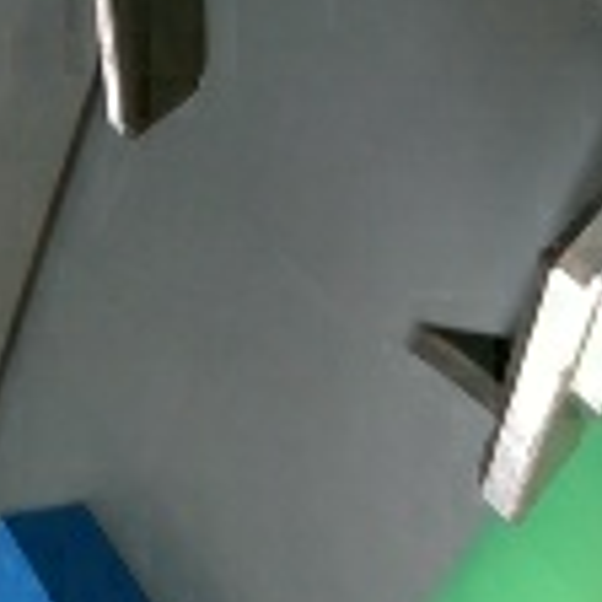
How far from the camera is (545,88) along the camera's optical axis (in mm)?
288

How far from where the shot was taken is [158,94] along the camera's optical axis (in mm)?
146

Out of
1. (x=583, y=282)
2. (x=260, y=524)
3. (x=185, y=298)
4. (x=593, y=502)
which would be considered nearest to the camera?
(x=583, y=282)

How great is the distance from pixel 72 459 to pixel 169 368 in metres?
0.069

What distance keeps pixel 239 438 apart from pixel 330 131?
0.099 metres

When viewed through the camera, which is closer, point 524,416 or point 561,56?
point 524,416

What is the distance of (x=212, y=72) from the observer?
1.191ft

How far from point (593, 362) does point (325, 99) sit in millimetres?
235

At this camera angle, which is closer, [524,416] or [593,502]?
[524,416]

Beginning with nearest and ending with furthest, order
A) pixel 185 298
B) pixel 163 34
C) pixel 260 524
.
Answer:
pixel 163 34
pixel 260 524
pixel 185 298

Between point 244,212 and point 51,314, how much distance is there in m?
0.119

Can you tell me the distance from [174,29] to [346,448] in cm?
19.6

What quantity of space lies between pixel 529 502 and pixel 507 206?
17.5cm

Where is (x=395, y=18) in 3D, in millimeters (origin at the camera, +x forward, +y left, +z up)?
(319, -34, 76)

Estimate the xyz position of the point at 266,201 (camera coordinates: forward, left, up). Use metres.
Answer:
(0.345, 0.014, 0.029)

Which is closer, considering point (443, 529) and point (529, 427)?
point (529, 427)

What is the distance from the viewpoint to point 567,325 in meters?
0.107

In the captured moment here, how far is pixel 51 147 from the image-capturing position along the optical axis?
0.394 metres

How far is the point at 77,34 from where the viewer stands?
1.257 feet

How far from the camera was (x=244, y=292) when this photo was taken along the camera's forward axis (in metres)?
0.348

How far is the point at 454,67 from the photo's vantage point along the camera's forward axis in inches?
12.03

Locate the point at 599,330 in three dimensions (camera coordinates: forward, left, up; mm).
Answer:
(106, -37, -3)

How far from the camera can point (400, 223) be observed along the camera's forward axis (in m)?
0.314
